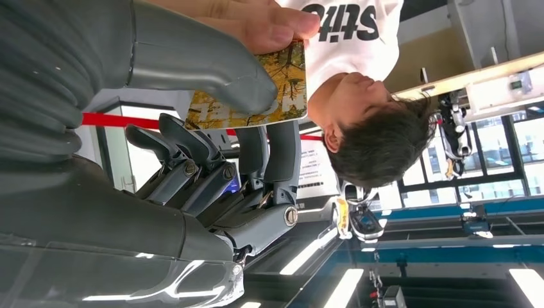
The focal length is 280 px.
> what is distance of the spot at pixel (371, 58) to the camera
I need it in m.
Roughly 0.727m
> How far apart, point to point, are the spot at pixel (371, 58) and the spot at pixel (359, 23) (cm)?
Roughly 9.4cm
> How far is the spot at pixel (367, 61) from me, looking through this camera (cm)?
Roughly 72.6cm
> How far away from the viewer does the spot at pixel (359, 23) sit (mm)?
Roughly 692mm
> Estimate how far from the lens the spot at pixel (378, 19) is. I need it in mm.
Roughly 703mm
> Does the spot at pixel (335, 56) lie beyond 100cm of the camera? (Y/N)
N
